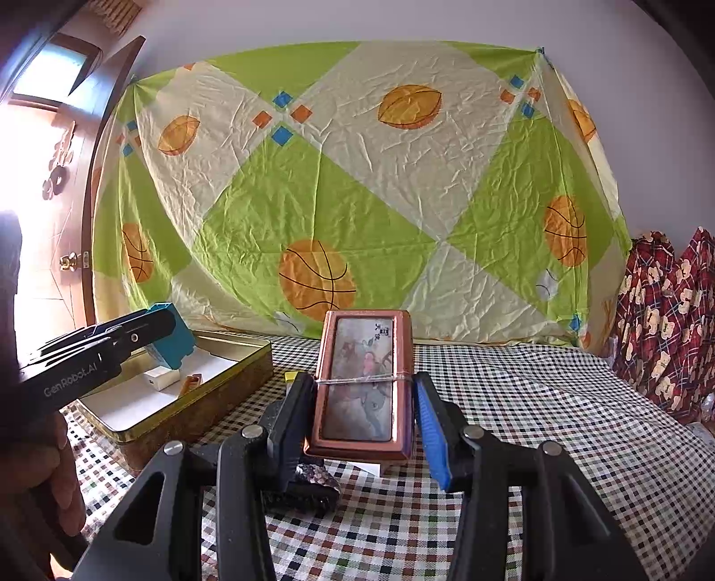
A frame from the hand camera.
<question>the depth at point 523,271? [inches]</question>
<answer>About 19.4 inches</answer>
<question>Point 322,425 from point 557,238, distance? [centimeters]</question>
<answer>About 60.7 centimeters</answer>
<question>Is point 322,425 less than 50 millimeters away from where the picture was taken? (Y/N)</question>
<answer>N</answer>
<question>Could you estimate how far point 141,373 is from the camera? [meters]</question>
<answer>About 0.325 meters</answer>
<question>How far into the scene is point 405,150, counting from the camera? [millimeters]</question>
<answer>About 471 millimeters</answer>
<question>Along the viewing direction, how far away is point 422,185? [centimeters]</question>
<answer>About 48.1 centimeters</answer>
